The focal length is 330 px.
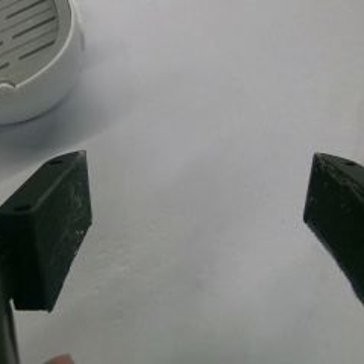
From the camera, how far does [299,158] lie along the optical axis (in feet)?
0.672

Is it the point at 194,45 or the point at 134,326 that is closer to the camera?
the point at 134,326

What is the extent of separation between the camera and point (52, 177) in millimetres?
86

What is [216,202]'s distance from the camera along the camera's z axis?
186mm

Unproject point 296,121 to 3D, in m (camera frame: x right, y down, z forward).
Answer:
(0.075, -0.039, 0.217)

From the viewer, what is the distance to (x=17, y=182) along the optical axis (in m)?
0.177

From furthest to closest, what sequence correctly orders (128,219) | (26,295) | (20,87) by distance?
(128,219), (20,87), (26,295)

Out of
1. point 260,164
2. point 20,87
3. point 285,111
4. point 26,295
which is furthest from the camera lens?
point 285,111

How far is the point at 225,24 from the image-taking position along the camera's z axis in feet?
0.815

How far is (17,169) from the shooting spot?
181mm

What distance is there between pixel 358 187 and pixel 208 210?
10.4cm

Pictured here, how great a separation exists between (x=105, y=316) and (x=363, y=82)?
23.2cm

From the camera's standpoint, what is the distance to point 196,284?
16.5cm

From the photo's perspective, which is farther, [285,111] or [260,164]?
[285,111]

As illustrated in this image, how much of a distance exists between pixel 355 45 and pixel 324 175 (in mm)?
209

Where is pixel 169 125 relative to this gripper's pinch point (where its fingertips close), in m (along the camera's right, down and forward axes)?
(-0.011, -0.031, 0.097)

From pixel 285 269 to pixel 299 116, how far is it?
103mm

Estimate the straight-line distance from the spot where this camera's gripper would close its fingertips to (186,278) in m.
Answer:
0.078

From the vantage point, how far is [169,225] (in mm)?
177

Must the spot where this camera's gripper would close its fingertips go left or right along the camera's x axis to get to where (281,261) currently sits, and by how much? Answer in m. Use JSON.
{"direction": "right", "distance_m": 0.049}

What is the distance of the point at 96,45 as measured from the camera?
226 mm

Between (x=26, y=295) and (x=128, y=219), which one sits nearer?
(x=26, y=295)

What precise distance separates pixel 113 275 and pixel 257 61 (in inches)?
6.92

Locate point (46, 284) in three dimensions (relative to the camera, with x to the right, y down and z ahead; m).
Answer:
(-0.032, 0.024, 0.077)

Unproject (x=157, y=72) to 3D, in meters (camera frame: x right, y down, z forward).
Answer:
(-0.017, -0.074, 0.222)

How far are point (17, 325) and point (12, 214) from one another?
0.103 metres

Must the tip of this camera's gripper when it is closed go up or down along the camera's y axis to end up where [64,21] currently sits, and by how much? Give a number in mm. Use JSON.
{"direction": "up", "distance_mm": 74}
